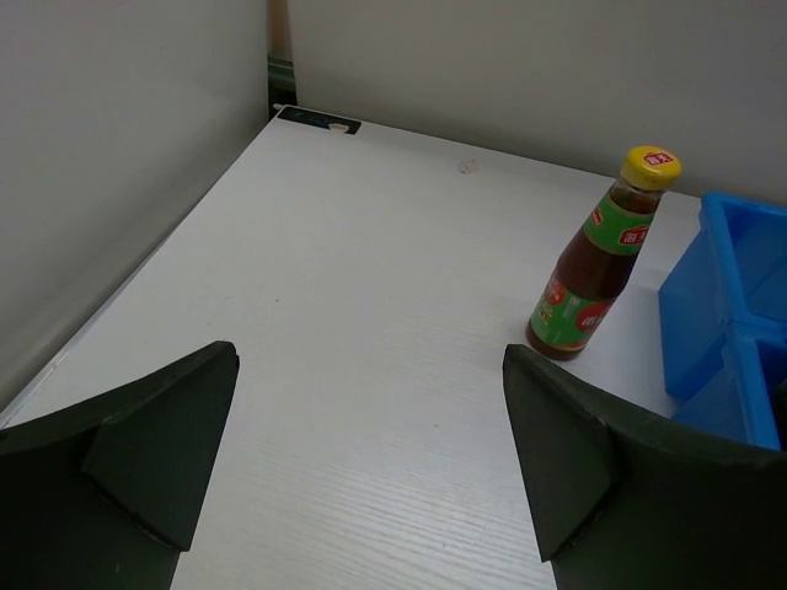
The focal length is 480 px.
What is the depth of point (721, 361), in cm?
35.0
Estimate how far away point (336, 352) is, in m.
0.412
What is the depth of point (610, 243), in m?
0.327
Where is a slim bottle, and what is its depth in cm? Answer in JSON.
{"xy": [592, 273], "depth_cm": 34.7}
